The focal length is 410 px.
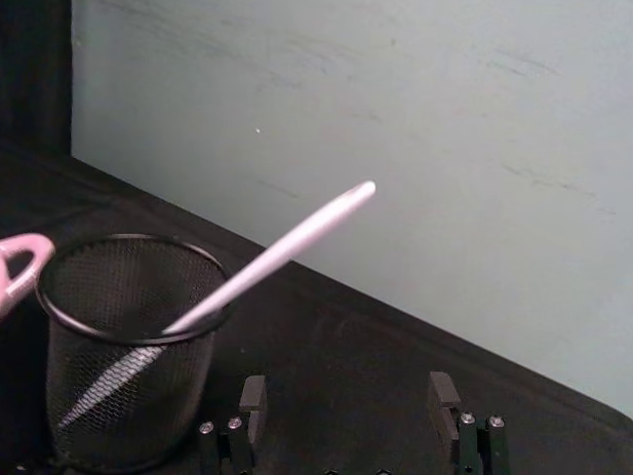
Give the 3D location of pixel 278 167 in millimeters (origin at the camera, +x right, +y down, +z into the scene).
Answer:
(-70, -130, 753)

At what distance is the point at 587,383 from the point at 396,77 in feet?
2.089

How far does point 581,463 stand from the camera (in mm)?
327

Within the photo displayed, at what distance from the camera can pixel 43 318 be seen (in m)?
0.302

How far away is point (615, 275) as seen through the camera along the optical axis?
2.094 feet

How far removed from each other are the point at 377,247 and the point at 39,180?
1.717 ft

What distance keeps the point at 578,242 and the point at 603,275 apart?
0.070 m

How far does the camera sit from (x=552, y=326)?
2.297ft

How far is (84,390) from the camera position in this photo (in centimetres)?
18.6

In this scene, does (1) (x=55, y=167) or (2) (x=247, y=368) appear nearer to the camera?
(2) (x=247, y=368)

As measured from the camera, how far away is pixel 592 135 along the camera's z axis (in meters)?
0.582

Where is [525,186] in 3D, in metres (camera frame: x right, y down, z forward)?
(0.331, -0.081, 0.633)

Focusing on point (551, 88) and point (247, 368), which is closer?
point (247, 368)

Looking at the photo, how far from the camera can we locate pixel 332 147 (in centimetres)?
70.7

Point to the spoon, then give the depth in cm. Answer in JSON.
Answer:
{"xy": [284, 251], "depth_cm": 18.8}

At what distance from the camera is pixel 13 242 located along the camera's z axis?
0.243 meters

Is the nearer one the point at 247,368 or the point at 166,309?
the point at 166,309

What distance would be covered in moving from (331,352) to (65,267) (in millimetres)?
217

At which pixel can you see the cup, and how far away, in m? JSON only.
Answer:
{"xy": [126, 362], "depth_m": 0.174}
